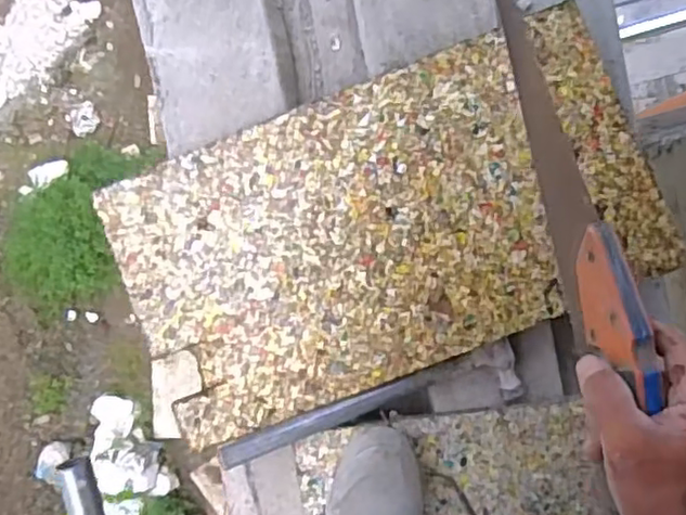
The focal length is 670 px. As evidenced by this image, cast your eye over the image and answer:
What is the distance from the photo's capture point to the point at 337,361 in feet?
2.492

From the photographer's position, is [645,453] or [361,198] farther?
[361,198]

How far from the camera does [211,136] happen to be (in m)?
0.790

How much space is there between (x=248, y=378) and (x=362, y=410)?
0.441ft

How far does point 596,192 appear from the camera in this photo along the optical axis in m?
0.710

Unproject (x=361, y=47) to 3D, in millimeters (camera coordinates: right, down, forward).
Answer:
(25, -251, 792)

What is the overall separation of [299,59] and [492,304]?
0.379 metres

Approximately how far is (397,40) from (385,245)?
23.4 cm

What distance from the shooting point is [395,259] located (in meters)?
0.744

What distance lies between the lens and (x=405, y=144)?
74.1cm

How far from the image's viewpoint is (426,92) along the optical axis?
73.6cm

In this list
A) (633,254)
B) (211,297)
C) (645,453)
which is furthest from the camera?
(211,297)

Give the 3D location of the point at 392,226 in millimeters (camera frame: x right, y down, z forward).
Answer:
(58, -36, 744)

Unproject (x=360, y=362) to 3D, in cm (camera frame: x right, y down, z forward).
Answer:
(2.2, 11.7, 75.5)

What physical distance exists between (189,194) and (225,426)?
0.880ft

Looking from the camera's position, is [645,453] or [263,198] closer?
[645,453]

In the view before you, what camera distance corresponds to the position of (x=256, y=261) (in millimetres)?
774

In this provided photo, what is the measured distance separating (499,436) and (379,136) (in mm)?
368

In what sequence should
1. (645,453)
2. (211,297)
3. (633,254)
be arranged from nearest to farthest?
1. (645,453)
2. (633,254)
3. (211,297)

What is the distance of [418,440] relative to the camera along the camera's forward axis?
0.768 metres

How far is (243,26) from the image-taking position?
2.548 ft

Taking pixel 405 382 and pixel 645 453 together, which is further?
pixel 405 382

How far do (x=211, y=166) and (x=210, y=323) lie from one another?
17.9cm
